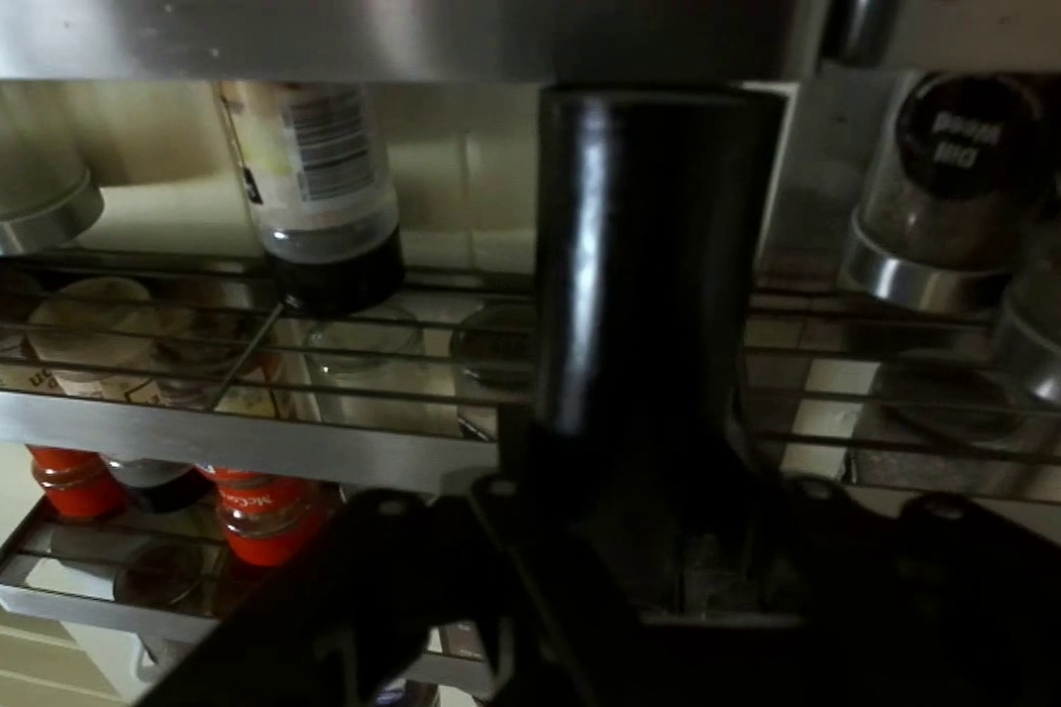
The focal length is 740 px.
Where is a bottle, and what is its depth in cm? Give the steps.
Pixel: (316, 169)
Endpoints: (254, 207), (389, 170)
Apparent size = √((389 − 254)² + (207 − 170)²) = 140 px
Physical size ≈ 4.0 cm
Distance = focal length × physical size / apparent size = 740 × 4.0 / 140 = 21.1 cm
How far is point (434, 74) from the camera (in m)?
0.14
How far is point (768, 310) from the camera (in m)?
0.25
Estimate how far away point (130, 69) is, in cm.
15.0
